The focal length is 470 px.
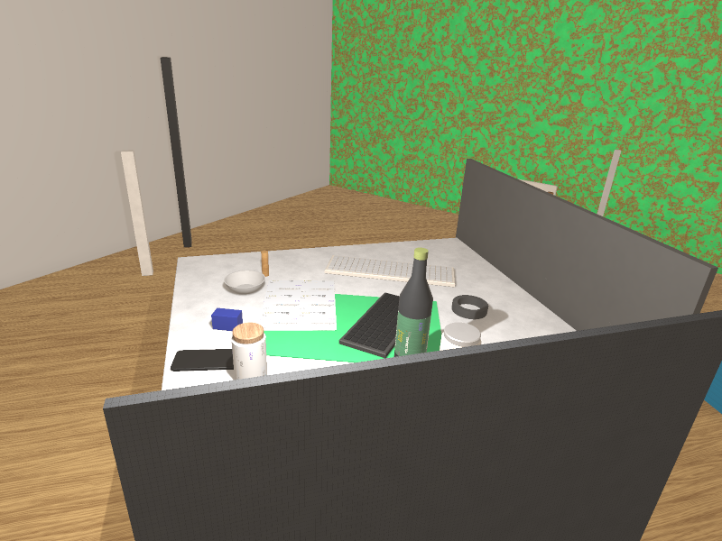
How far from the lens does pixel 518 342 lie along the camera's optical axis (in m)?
0.78

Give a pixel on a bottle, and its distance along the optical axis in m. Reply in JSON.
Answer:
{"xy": [414, 309], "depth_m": 1.033}

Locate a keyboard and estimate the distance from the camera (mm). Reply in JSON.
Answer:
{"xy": [387, 270], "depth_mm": 1586}

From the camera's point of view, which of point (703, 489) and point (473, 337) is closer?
point (473, 337)

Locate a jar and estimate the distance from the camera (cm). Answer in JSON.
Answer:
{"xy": [249, 351], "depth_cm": 99.9}

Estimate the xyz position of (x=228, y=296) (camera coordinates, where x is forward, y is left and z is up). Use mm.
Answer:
(1413, 398, -77)

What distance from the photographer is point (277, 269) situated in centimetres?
159.9

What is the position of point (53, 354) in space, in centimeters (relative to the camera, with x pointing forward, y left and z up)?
(226.6, 148.2, -40.7)

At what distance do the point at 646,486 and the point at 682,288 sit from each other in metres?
0.47

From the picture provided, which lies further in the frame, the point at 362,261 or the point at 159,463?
the point at 362,261

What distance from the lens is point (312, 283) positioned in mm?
1507

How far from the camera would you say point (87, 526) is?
148.3 centimetres

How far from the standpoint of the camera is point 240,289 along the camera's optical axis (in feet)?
4.54

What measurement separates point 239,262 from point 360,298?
18.87 inches

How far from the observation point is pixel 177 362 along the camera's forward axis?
1.10m

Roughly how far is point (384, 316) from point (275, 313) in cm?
30.9

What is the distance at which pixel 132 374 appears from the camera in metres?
2.16

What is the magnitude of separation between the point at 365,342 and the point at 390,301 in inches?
8.93

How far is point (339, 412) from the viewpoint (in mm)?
718
